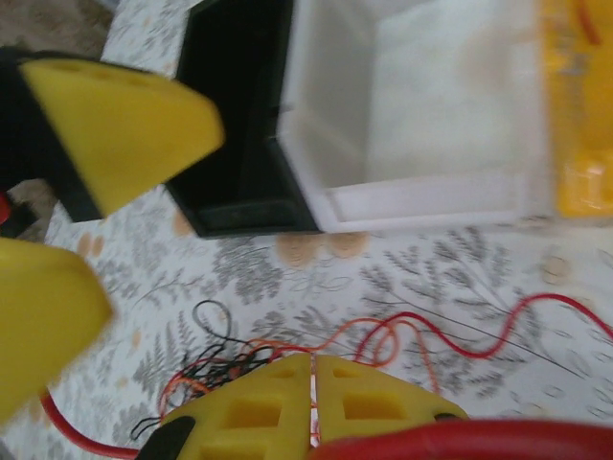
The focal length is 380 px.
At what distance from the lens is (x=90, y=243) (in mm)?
479

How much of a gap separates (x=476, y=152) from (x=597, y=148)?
7.4 cm

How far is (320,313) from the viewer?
0.250m

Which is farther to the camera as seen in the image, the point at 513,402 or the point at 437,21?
the point at 437,21

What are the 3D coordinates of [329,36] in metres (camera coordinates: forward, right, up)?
(0.226, 0.013, 0.117)

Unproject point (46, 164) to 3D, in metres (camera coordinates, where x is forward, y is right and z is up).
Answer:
(0.135, -0.096, 0.024)

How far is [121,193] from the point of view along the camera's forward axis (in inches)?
5.58

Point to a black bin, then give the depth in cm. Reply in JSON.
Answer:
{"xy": [235, 115], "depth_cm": 32.1}

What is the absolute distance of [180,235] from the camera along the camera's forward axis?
1.201 feet

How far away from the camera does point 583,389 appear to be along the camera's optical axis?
0.161m

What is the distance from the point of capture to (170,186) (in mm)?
274

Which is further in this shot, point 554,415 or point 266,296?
point 266,296

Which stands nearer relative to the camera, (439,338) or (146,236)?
(439,338)

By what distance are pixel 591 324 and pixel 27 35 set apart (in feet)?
2.632

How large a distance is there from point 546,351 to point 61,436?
48.0cm

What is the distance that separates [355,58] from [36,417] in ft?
1.769

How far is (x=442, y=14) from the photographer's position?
0.810ft

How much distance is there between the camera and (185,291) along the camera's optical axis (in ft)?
1.117
